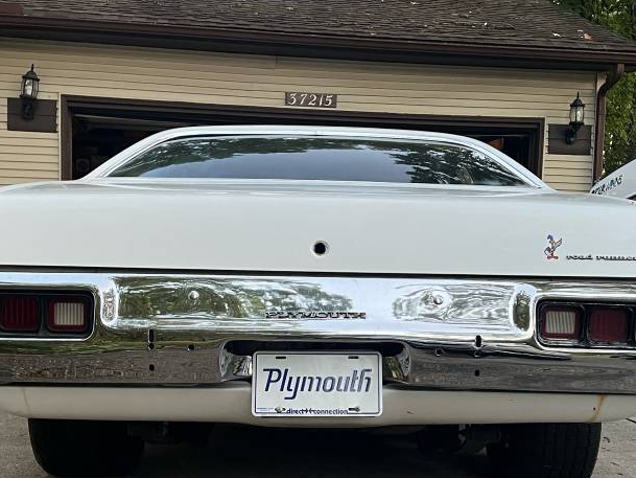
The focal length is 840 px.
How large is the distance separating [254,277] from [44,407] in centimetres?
71

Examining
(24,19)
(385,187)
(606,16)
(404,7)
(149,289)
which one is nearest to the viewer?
(149,289)

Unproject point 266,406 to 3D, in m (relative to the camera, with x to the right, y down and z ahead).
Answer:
(-0.14, 0.47, 2.31)

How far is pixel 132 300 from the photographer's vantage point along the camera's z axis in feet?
7.36

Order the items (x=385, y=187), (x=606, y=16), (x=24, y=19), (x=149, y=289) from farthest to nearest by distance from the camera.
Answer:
(x=606, y=16) > (x=24, y=19) > (x=385, y=187) > (x=149, y=289)

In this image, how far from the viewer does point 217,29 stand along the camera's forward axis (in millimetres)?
9990

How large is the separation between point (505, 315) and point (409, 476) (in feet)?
5.41

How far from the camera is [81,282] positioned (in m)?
2.23

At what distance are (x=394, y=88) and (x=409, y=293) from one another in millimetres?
8565

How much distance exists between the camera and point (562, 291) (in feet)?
7.63

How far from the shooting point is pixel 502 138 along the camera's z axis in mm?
11540

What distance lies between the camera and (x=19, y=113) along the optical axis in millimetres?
9959

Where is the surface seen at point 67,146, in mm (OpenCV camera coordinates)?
(-3012, -1090, 10199)

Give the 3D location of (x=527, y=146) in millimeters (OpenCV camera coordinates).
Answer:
(2789, -1206, 11212)

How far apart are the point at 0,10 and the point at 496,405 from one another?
339 inches

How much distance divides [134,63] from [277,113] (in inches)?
71.1

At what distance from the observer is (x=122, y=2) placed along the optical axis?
1056 cm

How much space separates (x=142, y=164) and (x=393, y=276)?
1603 millimetres

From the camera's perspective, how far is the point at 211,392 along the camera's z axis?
2297 mm

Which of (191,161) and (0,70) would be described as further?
(0,70)

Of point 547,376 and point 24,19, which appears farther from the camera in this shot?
point 24,19

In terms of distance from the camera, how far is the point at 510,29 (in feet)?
36.1

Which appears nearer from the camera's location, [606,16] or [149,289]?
[149,289]
